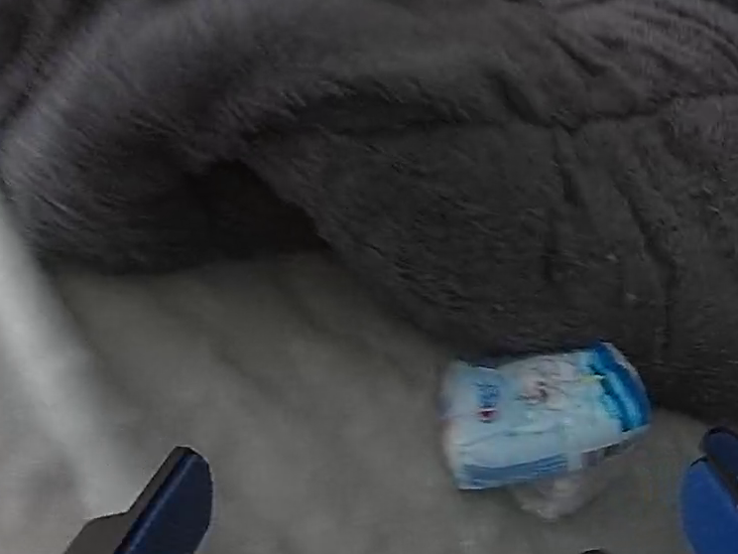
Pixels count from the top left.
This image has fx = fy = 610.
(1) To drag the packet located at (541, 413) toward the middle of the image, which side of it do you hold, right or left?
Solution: left
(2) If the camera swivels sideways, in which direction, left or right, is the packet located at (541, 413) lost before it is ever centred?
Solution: left
